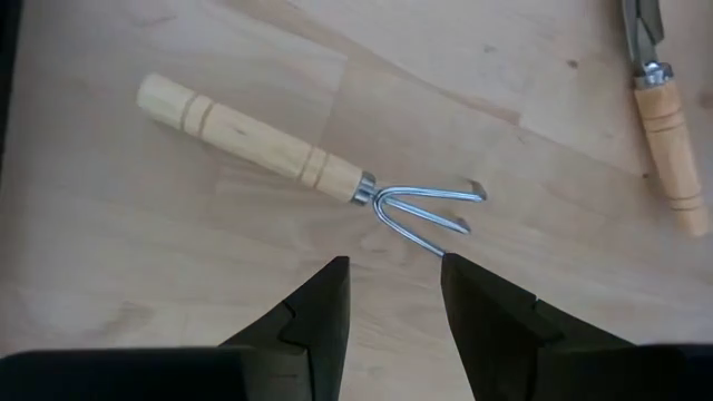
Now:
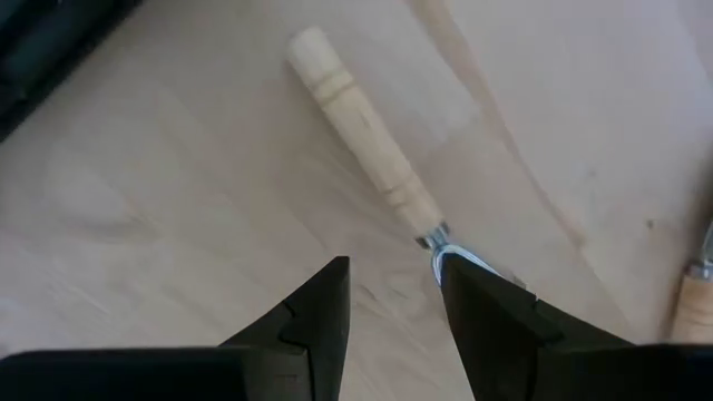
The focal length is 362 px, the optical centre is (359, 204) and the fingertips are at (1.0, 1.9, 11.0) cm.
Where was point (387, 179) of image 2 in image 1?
[291, 167]
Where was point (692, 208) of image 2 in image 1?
[603, 23]
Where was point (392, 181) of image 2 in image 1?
[296, 165]
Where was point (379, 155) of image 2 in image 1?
[271, 151]
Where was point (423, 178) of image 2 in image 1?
[328, 145]
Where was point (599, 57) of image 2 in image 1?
out of view
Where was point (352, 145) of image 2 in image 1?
[244, 154]
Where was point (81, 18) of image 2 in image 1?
out of view
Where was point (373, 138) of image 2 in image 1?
[257, 139]
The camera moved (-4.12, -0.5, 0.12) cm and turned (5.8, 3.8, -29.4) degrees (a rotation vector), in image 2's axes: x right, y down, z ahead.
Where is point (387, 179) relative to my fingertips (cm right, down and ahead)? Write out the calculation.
Same point in image 1: (291, 167)
Lens distortion: small
Corrected for the turn = (291, 167) rotated by (-5.8, -3.8, 29.4) degrees = (286, 167)
Shift in x = 286 - 387 = -101 px
Pixels from centre = 286 - 359 = -73 px
Depth = (focal length * move right - pixels from centre * move ahead) / shift = (362 * (-4.12) - (-73) * 0.12) / (-101) = (-1491.44 - (-8.76)) / (-101) = -1482.68 / (-101) = 14.7 cm
Right of the camera = (x - centre x) * depth / focal length = (387 - 359) * 14.7 / 362 = 1.1 cm
Down from the camera = (y - centre y) * depth / focal length = (179 - 204) * 14.7 / 362 = -1.0 cm
From the fingertips = (right, down, depth) - fingertips = (1.1, -1.0, 14.7) - (1.0, 1.9, 11.0) = (0.1, -2.9, 3.7) cm
Between the fingers? no
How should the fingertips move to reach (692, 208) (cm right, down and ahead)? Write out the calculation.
Same point in image 1: (603, 23)
Lens distortion: small
Corrected for the turn = (603, 23) rotated by (-5.8, -3.8, 29.4) degrees = (608, 197)
Shift in x = 608 - 692 = -84 px
Pixels from centre = 608 - 359 = 249 px
Depth = (focal length * move right - pixels from centre * move ahead) / shift = (362 * (-4.12) - 249 * 0.12) / (-84) = (-1491.44 - 29.88) / (-84) = -1521.32 / (-84) = 18.1 cm
Right of the camera: about 16.9 cm
Down from the camera: about 0.2 cm
From the fingertips = (right, down, depth) - fingertips = (16.9, 0.2, 18.1) - (1.0, 1.9, 11.0) = (15.9, -1.7, 7.1) cm
Between the fingers? no
